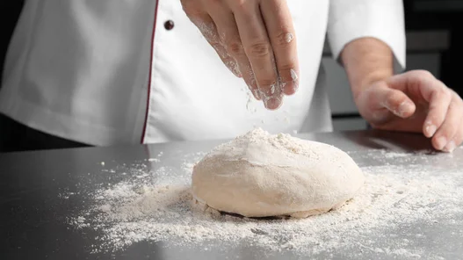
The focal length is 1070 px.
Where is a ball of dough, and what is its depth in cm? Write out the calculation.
Location: (276, 176)
Edge pixels: (193, 176), (364, 177)
Apparent size = √((364 − 193)² + (177 − 176)²) = 171 px
Physical size ≈ 19.0 cm
Distance = focal length × physical size / apparent size = 1070 × 19.0 / 171 = 118.9 cm
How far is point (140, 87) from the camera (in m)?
1.497
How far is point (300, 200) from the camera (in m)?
1.169
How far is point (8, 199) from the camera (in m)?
1.224
